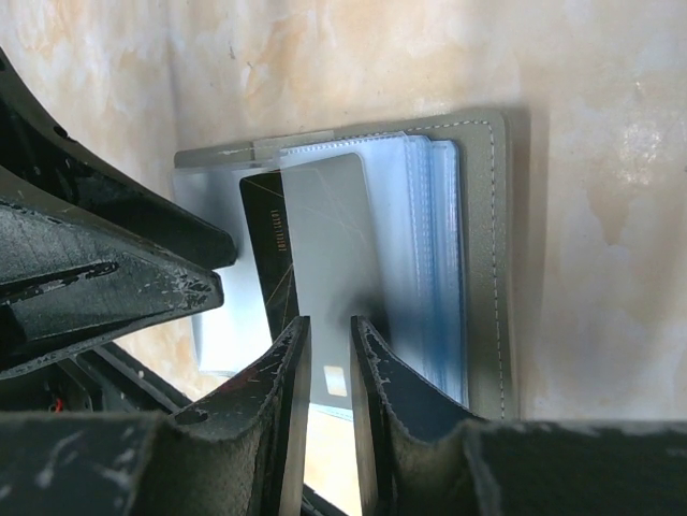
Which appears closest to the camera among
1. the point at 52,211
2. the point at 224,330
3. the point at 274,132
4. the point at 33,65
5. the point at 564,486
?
the point at 564,486

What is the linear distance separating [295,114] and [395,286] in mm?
73

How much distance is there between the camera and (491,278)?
0.119 metres

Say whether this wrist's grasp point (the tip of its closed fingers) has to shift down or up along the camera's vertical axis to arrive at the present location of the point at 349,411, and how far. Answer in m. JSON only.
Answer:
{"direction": "down", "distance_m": 0.034}

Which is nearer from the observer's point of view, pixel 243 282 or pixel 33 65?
pixel 243 282

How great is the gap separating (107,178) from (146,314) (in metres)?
0.056

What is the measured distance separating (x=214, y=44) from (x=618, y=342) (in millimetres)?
176

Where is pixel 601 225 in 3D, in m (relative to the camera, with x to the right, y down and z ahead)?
(0.060, -0.008, 0.107)

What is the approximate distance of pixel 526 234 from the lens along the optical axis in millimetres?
119

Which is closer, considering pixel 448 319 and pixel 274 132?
pixel 448 319

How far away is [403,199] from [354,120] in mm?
36

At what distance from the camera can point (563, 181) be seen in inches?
4.35

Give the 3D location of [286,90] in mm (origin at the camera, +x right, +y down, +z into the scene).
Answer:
(-20, -59, 165)

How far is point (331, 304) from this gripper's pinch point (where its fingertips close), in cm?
0.8

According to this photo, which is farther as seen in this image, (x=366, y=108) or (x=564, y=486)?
(x=366, y=108)

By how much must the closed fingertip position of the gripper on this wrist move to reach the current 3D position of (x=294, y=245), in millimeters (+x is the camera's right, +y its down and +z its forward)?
(-13, -26, 10)

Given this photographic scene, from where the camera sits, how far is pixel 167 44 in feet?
0.679

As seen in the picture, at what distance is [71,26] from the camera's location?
0.267m

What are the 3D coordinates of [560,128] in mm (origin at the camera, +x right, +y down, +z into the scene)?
(51, -30, 109)

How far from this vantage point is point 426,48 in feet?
0.416

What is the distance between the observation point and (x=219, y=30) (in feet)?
0.599

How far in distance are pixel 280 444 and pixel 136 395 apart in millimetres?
297

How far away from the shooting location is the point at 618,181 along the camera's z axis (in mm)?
103

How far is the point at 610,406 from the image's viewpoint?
11.3cm

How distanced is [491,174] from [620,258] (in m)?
0.035

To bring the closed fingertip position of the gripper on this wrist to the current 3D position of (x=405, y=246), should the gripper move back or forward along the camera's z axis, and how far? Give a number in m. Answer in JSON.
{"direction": "back", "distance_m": 0.018}

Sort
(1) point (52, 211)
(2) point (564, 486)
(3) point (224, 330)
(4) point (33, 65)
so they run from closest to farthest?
(2) point (564, 486) → (1) point (52, 211) → (3) point (224, 330) → (4) point (33, 65)
